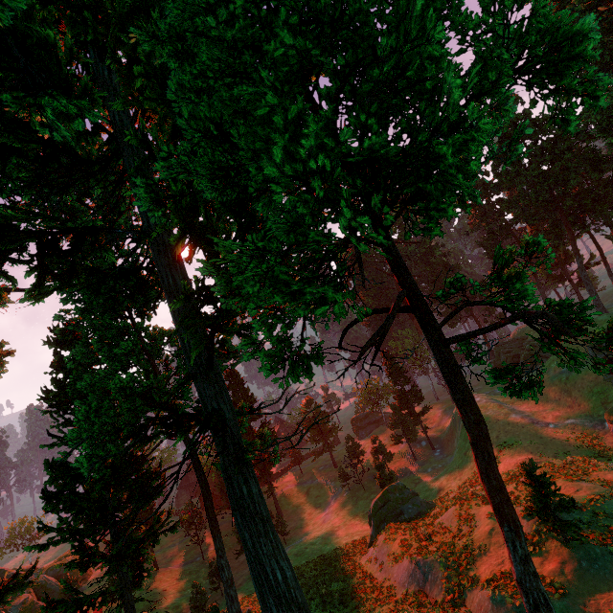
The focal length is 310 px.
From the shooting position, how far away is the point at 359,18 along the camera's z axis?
4.91 m

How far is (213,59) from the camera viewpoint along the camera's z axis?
21.8 feet

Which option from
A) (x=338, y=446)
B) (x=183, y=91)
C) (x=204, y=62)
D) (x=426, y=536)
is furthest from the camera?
(x=338, y=446)

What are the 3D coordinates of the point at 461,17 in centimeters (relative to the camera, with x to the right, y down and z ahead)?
(195, -364, 386)

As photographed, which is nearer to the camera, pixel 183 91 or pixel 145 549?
pixel 183 91

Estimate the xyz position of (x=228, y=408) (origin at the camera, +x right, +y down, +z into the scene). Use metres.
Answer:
(-3.57, 4.66, 14.00)

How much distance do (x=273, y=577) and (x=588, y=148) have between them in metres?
50.9

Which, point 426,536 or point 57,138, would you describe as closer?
point 57,138

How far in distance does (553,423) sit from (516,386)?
3214cm

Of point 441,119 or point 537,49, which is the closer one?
point 441,119

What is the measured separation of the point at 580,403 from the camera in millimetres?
31375

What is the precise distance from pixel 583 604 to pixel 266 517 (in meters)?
12.2

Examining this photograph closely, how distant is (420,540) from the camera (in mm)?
20078

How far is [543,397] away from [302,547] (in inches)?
1292

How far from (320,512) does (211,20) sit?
53.5 metres

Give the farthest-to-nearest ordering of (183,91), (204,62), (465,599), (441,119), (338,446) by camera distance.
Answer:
(338,446) > (465,599) > (183,91) > (204,62) > (441,119)

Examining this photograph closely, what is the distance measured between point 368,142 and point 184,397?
15.1m

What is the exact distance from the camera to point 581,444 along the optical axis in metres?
26.8

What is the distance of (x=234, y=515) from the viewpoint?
42.4ft

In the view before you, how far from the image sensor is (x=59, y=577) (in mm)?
42781

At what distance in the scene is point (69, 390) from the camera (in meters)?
19.9

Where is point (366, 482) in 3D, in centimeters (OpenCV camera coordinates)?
(887, 2606, 4544)

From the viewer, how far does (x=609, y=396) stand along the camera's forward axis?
96.7 feet
